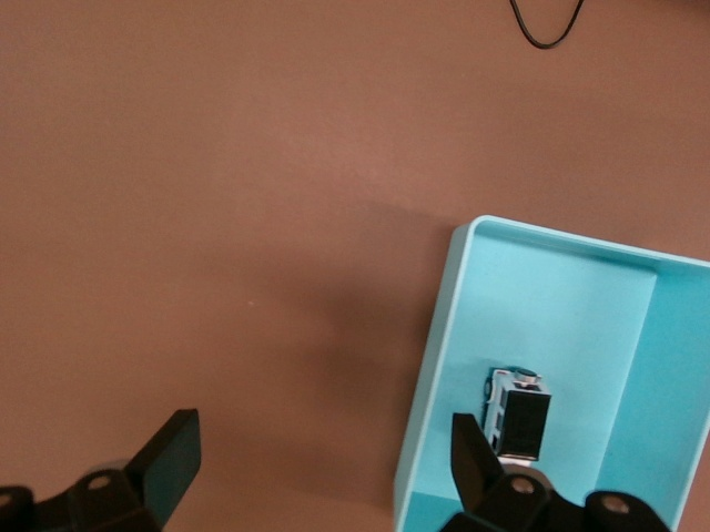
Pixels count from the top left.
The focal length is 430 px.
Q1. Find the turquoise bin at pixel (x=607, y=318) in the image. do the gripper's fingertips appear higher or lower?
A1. In the image, the gripper's fingertips appear lower than the turquoise bin at pixel (x=607, y=318).

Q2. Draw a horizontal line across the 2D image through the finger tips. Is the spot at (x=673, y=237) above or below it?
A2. In the 2D image, the spot at (x=673, y=237) is above the finger tips.

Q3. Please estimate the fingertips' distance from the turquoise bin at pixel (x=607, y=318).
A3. I'd put it at 405 millimeters.

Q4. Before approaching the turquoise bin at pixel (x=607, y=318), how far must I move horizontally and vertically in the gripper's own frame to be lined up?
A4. Shift 281 millimeters to the right and 29 millimeters down.

